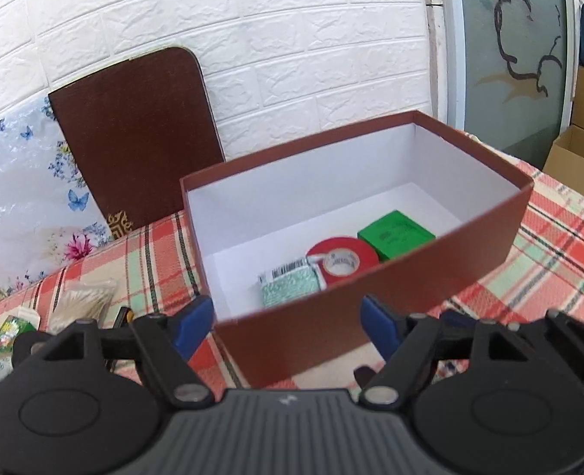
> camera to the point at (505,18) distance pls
Depth: 0.569 metres.
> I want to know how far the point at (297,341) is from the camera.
Estimated at 0.206 metres.
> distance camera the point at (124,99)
0.358 metres or so.
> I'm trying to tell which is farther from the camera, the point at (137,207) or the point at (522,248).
The point at (137,207) lies farther out.
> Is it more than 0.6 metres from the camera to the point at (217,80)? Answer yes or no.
no
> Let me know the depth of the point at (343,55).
About 0.487 metres from the camera.
